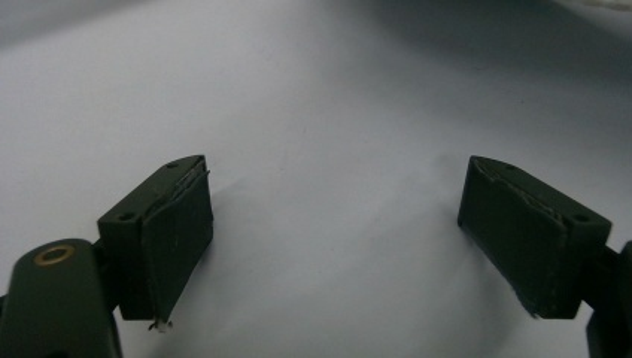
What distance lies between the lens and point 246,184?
0.110 meters

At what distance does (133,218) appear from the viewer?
0.203ft

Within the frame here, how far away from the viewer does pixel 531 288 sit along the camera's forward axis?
70 mm

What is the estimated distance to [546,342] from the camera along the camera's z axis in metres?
0.087

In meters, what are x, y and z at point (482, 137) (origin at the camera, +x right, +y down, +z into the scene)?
(0.062, -0.015, 0.120)

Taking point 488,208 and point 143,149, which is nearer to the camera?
point 488,208

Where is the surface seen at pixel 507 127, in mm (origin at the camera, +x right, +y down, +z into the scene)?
(73, -20, 122)

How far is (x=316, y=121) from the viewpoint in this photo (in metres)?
0.121

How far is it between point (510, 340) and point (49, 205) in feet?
0.486

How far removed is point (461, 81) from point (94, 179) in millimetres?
142

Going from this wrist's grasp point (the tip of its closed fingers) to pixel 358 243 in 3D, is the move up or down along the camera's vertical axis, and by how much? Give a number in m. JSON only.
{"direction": "down", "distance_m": 0.018}

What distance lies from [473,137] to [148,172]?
0.117 meters

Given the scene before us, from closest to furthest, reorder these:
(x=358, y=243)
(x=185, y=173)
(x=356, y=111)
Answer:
(x=185, y=173) → (x=358, y=243) → (x=356, y=111)

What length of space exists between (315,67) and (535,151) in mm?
90

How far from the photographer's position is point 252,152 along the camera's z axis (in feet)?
0.378

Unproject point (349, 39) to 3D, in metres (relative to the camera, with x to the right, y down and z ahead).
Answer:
(0.014, -0.061, 0.140)

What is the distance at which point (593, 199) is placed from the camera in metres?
0.110

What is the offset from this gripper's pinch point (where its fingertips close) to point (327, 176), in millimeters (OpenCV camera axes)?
(-6, -3, 0)

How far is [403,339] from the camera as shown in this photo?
9.1cm

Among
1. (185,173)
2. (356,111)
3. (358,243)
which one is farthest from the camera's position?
(356,111)

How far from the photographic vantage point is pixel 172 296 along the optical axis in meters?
0.071

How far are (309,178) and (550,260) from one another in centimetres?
7.0

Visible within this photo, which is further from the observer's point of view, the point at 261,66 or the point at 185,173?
the point at 261,66

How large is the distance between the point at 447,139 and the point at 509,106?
0.031m

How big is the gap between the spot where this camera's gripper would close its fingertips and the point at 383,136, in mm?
24

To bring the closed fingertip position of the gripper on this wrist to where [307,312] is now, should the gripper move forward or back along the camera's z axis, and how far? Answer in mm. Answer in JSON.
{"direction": "back", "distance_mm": 19}

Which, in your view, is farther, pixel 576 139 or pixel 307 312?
pixel 576 139
